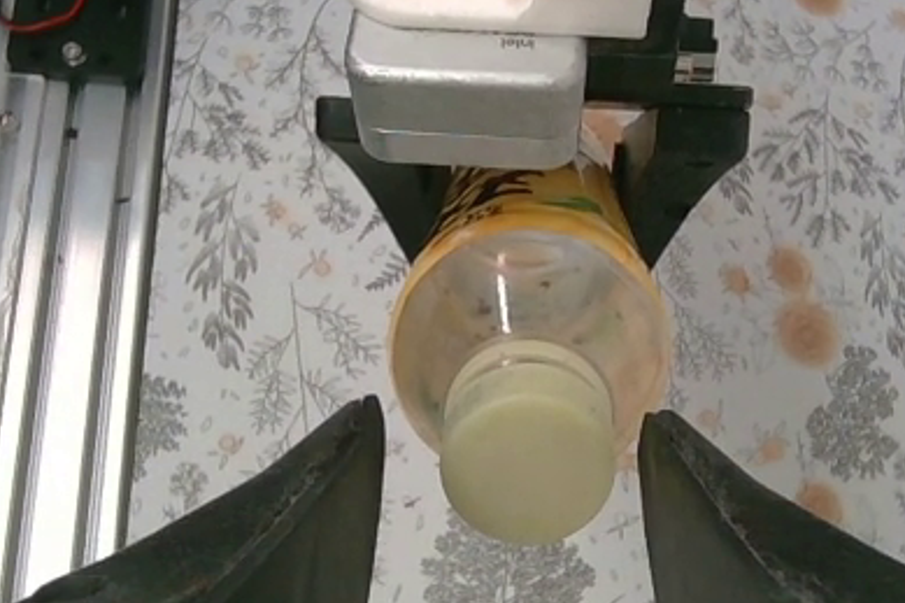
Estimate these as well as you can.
Q: Is the miss distance between the gripper's straight path and the bottle greater than 3 cm?
A: no
Q: To reach the pale yellow cap near (529, 417) in this image, which way should the bottle go vertically?
A: down
